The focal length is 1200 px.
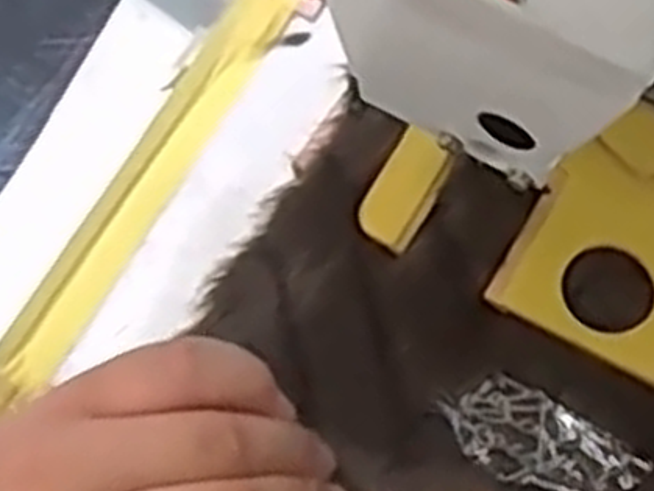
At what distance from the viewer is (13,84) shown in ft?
1.57

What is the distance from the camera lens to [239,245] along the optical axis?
435 mm

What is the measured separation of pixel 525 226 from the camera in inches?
16.77

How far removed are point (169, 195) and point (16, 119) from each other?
68mm

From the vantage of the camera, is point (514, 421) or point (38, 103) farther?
point (38, 103)

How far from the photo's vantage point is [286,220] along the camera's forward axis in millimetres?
435

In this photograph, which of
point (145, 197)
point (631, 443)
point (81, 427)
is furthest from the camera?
point (145, 197)

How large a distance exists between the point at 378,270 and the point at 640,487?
11.5cm

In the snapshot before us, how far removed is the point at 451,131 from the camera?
14.01 inches

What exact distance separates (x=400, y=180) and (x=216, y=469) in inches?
7.21

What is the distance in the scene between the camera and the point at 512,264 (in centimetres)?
42.1

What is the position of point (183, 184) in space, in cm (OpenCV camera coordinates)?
(-5.4, -2.3, 45.6)

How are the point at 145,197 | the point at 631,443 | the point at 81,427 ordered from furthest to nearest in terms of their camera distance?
the point at 145,197, the point at 631,443, the point at 81,427

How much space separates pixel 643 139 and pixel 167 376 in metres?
0.22

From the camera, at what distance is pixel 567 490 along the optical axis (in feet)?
1.30

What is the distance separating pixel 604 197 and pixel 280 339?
0.13m

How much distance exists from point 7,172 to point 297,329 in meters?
0.14

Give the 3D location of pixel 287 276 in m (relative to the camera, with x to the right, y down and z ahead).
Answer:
(-0.014, 0.011, 0.425)

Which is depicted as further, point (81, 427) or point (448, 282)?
point (448, 282)

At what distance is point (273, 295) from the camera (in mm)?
423

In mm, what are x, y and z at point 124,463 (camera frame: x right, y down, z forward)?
(-47, 50, 279)

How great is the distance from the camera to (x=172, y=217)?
0.45 metres

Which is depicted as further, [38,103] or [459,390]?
[38,103]
